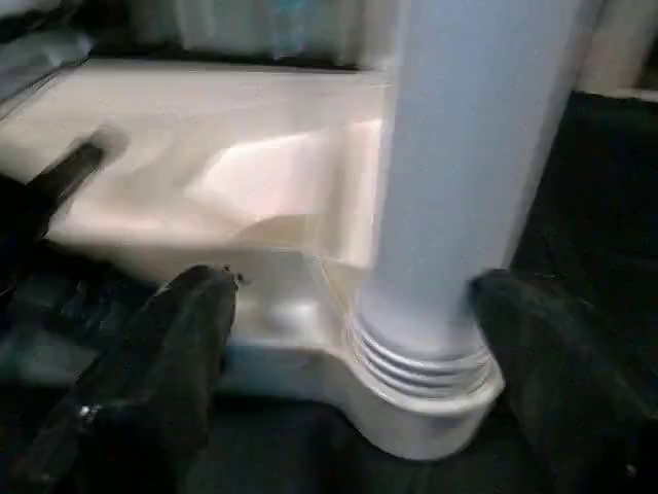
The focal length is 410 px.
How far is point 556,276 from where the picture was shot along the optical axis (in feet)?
0.746
